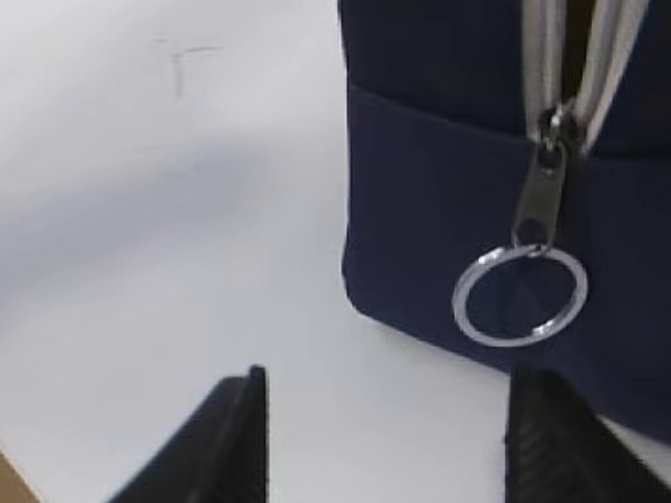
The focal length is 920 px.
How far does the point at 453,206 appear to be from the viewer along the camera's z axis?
21.4cm

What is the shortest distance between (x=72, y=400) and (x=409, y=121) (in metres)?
0.145

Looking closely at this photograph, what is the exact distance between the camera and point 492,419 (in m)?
0.259

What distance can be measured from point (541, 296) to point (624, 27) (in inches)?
3.04

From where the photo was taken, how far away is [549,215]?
194mm

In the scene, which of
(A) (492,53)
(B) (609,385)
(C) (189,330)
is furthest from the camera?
(C) (189,330)

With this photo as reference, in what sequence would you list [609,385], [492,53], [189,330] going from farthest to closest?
[189,330] → [609,385] → [492,53]

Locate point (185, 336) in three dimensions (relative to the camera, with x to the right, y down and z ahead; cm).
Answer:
(-4.7, 2.7, 29.7)

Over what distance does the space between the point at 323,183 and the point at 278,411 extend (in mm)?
96

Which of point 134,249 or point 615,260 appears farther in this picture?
point 134,249

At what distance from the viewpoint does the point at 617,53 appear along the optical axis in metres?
0.163

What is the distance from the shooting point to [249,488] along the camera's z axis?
0.106 metres

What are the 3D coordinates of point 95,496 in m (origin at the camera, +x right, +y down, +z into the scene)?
(-0.066, 0.067, 0.262)

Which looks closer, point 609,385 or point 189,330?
point 609,385

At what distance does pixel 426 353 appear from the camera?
0.278 m

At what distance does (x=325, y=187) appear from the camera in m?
0.334

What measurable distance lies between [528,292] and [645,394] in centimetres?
4.3

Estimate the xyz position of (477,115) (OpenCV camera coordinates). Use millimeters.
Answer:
(30, -29, 193)

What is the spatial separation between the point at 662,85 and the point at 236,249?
0.598 feet

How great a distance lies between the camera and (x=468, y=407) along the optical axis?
10.33 inches

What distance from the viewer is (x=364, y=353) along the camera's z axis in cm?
28.2

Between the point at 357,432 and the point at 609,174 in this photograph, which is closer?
the point at 609,174
